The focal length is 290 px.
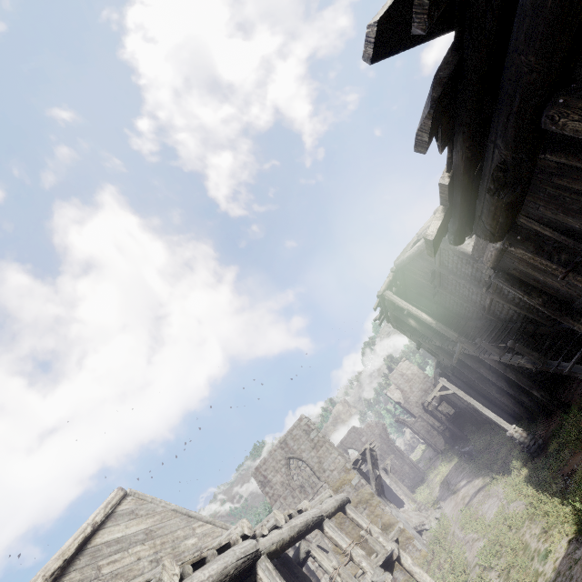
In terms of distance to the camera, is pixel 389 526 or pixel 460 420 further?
pixel 460 420

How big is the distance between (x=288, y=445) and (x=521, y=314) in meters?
18.2

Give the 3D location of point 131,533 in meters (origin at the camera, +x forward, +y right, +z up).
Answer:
(8.05, -4.42, -6.71)

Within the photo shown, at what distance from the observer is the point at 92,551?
713 cm

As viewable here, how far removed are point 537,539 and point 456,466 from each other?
22.1m

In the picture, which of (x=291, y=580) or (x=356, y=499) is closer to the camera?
(x=291, y=580)

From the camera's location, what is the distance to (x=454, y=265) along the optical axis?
1478 cm

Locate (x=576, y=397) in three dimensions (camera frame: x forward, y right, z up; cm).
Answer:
(1316, 1289, -483)

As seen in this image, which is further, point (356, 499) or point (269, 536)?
point (356, 499)

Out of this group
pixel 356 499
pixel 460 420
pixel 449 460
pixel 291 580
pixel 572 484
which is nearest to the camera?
pixel 572 484

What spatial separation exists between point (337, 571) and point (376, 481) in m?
14.7

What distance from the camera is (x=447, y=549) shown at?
15.0 meters

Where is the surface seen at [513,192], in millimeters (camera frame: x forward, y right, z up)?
(3838, 2932, 1301)

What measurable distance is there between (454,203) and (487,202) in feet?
1.43

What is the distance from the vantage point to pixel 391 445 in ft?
135

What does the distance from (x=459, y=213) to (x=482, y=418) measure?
2837cm

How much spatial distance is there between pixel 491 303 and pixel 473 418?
21.3 meters

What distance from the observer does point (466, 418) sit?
34.0 metres

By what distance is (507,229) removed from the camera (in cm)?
450

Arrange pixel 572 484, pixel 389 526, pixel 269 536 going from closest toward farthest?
1. pixel 269 536
2. pixel 572 484
3. pixel 389 526

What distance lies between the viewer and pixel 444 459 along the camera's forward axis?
32469 mm

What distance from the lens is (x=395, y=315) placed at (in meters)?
21.4

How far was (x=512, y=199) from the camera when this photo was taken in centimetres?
393
